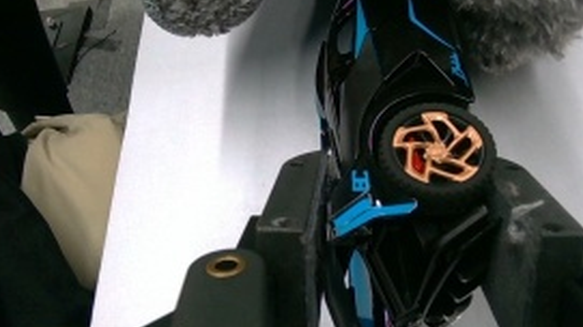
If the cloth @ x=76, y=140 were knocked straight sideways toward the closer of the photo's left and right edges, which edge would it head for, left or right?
left
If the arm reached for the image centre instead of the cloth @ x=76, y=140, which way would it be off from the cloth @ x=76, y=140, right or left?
right
